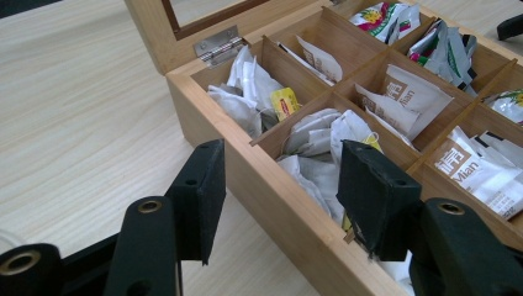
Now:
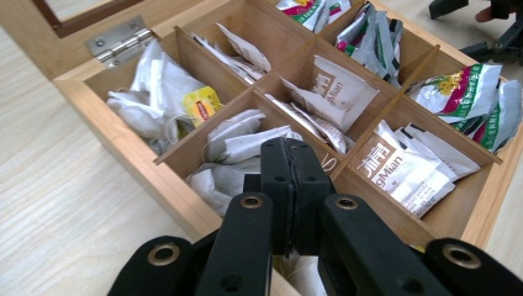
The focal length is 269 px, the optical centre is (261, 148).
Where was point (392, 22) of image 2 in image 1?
[465, 38]
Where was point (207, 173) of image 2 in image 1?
[295, 158]
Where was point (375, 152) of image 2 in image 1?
[449, 156]
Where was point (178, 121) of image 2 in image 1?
[262, 115]
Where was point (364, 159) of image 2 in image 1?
[437, 163]
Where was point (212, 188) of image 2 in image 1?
[298, 171]
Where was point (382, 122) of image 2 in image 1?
[457, 128]
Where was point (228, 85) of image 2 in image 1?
[307, 87]
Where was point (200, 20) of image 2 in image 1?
[283, 31]
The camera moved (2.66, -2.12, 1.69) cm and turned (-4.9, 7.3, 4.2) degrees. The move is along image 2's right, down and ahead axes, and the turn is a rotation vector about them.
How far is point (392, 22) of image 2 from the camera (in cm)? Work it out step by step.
In image 1: (465, 38)
Lens distortion: small
Without the rotation = (465, 38) rotated by (4.9, -7.3, -4.2) degrees = (414, 7)
Parallax in x = 414 - 392 = 22 px
Pixels from centre = 414 - 261 = 153 px
Depth = (focal length · move right - pixels from centre · move ahead) / parallax = (269 · 2.66 - 153 · 1.69) / 22 = (715.54 - 258.57) / 22 = 456.97 / 22 = 20.8 cm
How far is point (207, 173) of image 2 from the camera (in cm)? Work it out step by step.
In image 1: (295, 158)
Lens distortion: small
Without the rotation = (295, 158) rotated by (4.9, -7.3, -4.2) degrees = (260, 134)
Parallax in x = 260 - 207 = 53 px
Pixels from centre = 260 - 261 = -1 px
Depth = (focal length · move right - pixels from centre · move ahead) / parallax = (269 · 2.66 - (-1) · 1.69) / 53 = (715.54 - (-1.69)) / 53 = 717.23 / 53 = 13.5 cm
